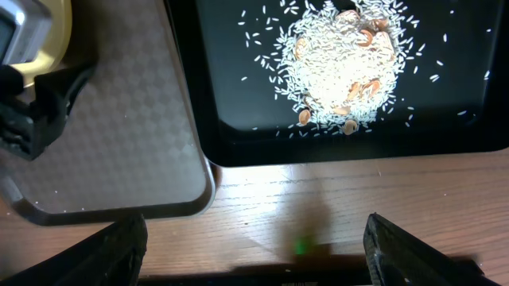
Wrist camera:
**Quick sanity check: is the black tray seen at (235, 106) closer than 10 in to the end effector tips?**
Yes

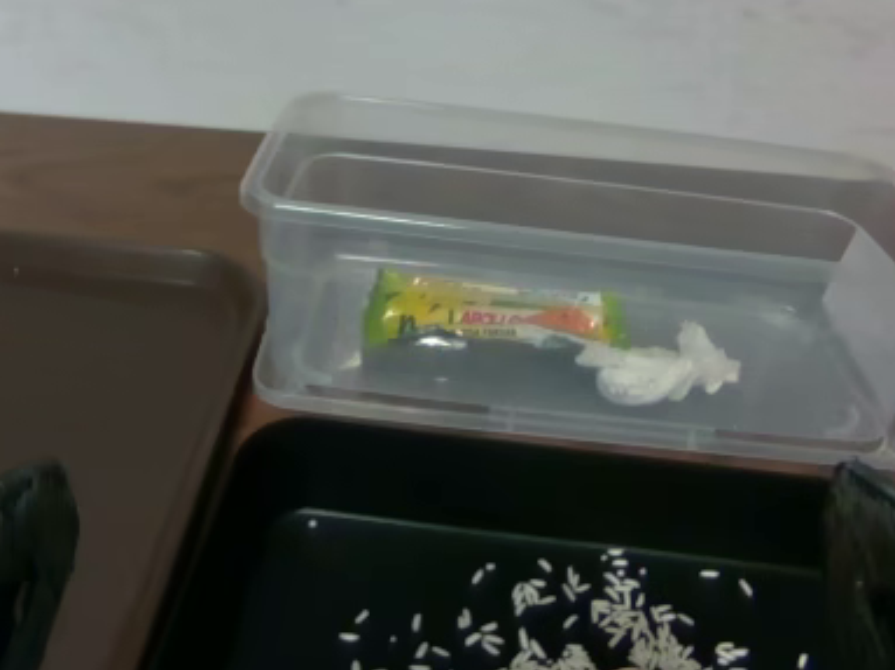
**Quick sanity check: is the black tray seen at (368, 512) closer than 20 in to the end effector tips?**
Yes

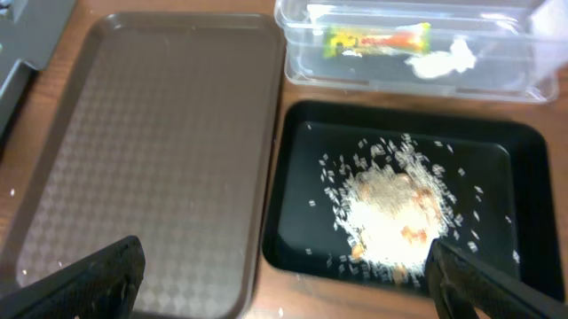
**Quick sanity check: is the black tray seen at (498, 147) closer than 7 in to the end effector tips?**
No

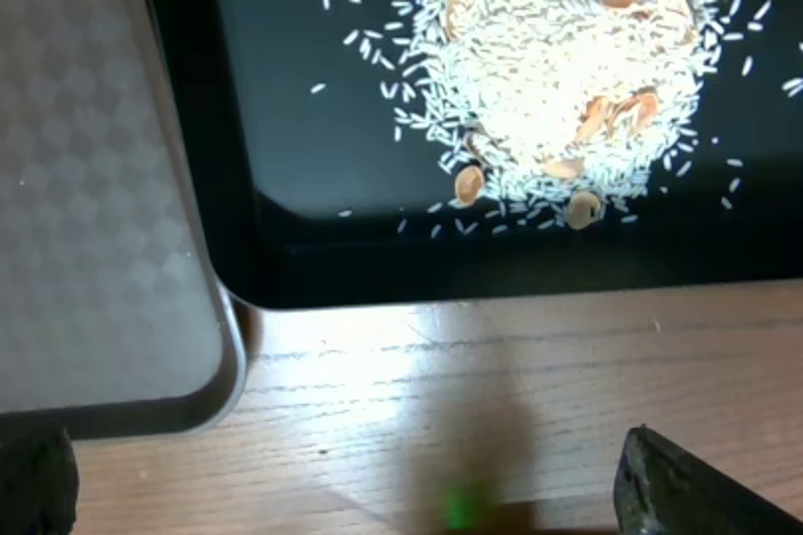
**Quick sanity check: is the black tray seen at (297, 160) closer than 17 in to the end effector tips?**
Yes

